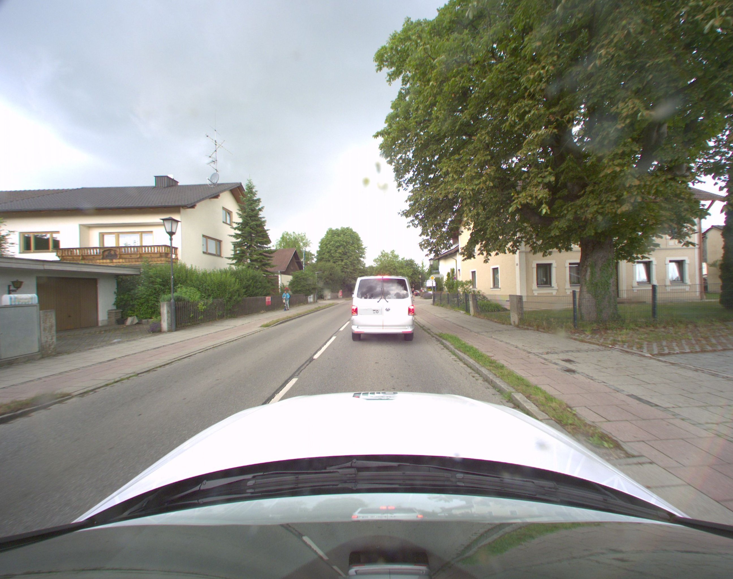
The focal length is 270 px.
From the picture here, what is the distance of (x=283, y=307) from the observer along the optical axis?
22388mm

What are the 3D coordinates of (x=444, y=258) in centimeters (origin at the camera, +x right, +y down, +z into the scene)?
(1289, -518, 4875)

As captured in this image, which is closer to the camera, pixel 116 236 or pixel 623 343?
pixel 623 343

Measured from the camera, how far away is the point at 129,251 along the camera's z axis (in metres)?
16.3

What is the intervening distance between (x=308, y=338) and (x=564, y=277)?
15.3 metres

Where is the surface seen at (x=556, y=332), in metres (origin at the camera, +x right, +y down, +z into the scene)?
(5.16, 1.24, 7.66)

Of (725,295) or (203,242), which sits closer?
(725,295)

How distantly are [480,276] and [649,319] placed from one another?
44.7 feet

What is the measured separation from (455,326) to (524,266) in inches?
316

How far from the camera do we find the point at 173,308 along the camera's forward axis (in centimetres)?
1018

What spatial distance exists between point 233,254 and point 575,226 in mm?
21439

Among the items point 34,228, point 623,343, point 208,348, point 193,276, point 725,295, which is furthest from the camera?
point 34,228

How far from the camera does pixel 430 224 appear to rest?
928 cm

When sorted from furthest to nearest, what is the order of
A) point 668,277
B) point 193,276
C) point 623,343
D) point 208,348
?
point 668,277 → point 193,276 → point 208,348 → point 623,343

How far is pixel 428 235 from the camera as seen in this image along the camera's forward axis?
9669 millimetres

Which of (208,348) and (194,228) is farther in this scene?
(194,228)

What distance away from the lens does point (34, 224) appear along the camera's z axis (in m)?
17.4

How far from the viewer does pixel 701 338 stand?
19.6 feet

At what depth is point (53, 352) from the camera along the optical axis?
6.50ft

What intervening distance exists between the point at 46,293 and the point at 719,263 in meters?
17.8

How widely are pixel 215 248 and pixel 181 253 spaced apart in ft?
12.6

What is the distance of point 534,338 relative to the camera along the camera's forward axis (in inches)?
284

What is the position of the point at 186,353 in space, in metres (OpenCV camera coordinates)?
(-4.68, 1.64, 6.93)
